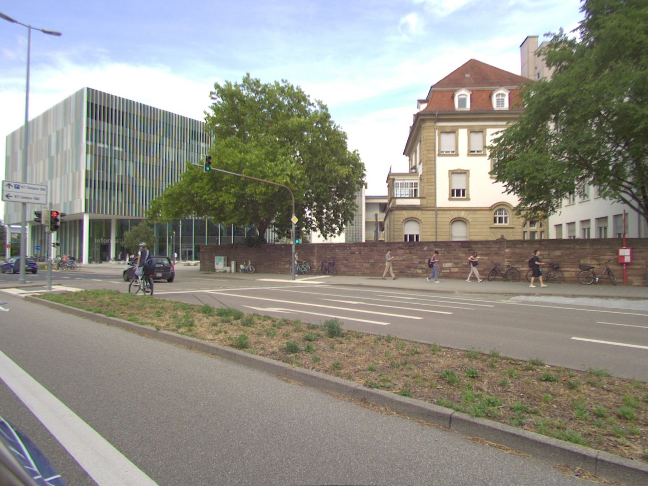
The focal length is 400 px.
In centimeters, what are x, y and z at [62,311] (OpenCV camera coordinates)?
(-661, 168, 1052)

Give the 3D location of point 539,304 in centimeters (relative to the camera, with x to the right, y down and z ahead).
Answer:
(765, 212, 1406)

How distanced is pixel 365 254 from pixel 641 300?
1538 centimetres

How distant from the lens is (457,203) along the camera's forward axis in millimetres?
39450

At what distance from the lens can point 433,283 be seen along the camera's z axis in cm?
2181

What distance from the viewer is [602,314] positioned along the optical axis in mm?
10882

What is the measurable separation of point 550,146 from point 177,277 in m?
20.1

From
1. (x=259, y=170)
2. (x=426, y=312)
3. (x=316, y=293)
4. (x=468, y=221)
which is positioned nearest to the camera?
(x=426, y=312)

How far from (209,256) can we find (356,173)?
49.4 feet

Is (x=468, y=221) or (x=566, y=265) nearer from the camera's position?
(x=566, y=265)

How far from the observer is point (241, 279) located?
28980 millimetres

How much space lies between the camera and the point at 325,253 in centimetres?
2902

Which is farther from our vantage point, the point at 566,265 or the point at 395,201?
the point at 395,201

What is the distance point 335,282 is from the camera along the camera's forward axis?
24.4 m

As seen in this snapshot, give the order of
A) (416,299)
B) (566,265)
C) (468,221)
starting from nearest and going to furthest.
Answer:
(416,299), (566,265), (468,221)

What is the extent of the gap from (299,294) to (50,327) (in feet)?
30.3

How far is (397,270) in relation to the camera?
25.7m

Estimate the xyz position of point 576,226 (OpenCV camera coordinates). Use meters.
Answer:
(21.28, -1.35, 33.25)

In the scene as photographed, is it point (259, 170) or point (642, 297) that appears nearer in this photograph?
point (642, 297)

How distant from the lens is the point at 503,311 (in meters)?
11.3

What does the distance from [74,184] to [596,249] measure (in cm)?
7425

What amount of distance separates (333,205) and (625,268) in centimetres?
2441

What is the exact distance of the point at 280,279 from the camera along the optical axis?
28.1m
